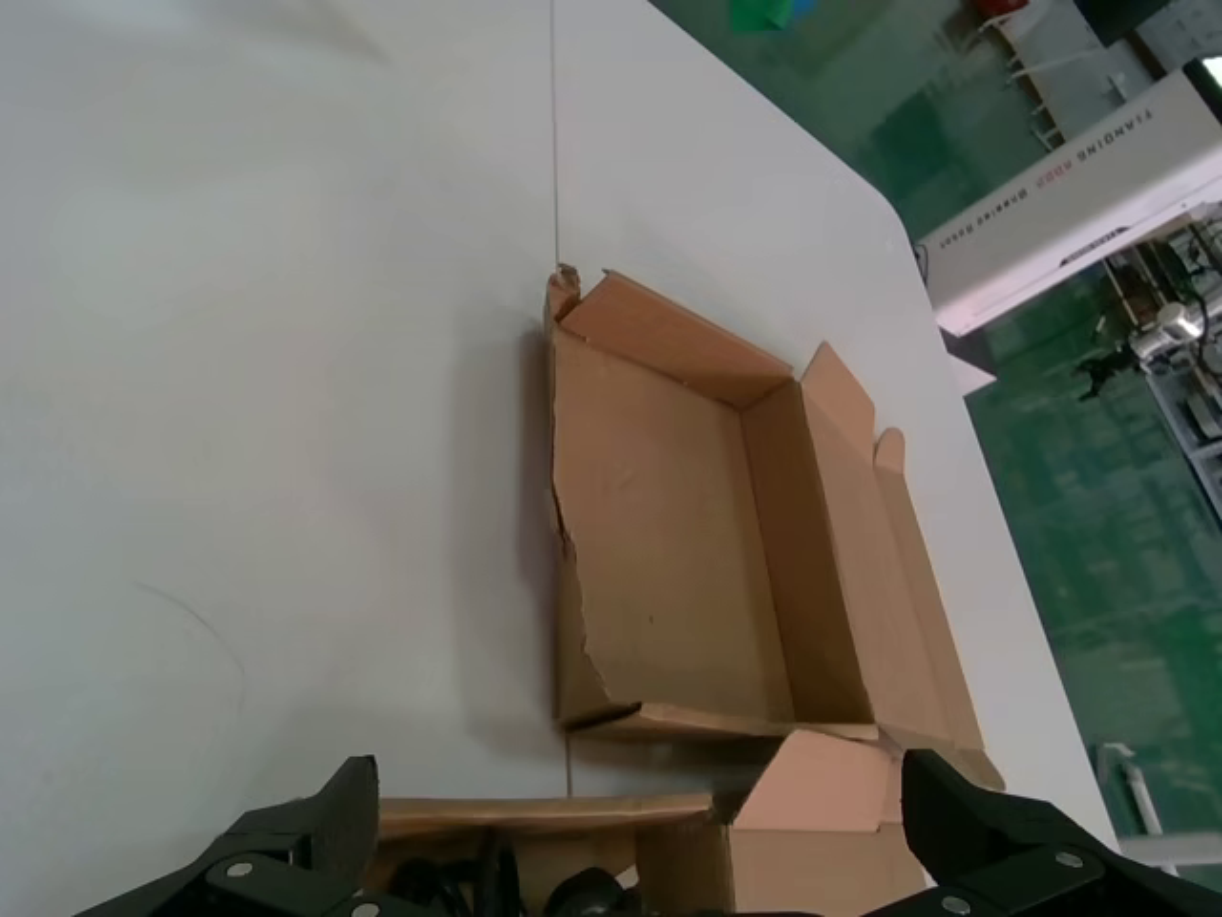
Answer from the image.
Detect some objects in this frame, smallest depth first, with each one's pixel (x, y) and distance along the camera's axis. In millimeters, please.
black cable: [487, 885], 242 mm
open brown cardboard box: [818, 831], 367 mm
open brown cardboard box: [743, 554], 472 mm
white machine: [1158, 159], 1691 mm
white machine: [1177, 325], 2094 mm

